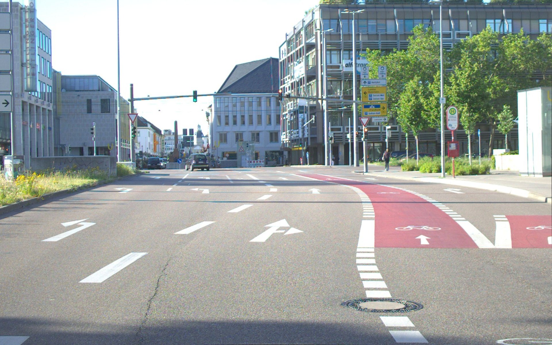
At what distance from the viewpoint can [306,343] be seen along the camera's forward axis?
773cm

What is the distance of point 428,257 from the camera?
13.4m

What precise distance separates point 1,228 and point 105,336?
409 inches

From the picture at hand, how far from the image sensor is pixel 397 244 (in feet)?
49.4

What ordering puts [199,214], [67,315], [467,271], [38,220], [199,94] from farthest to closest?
[199,94]
[199,214]
[38,220]
[467,271]
[67,315]

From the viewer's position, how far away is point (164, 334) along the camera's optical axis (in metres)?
8.03

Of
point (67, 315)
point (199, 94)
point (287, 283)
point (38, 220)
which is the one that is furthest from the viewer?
point (199, 94)

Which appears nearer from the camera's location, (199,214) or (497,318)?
(497,318)

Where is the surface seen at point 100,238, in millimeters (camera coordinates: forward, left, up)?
(15856, 2799, -1106)

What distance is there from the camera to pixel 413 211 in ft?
73.5

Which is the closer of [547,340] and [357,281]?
[547,340]

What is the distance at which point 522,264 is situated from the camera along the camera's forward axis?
12.7 metres

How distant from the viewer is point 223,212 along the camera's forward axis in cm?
2200

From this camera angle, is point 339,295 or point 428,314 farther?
point 339,295

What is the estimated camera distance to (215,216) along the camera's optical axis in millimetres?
20942

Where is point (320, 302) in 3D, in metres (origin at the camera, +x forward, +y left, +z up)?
(9.79, -0.46, -1.32)

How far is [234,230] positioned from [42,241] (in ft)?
11.6

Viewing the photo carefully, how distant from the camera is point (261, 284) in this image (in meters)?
10.8

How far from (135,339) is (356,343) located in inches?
68.8

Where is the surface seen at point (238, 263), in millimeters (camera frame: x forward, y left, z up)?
(12656, 454, -1210)

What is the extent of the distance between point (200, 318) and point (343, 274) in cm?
330

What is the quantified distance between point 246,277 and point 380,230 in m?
6.17

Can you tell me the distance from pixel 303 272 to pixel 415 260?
6.04ft
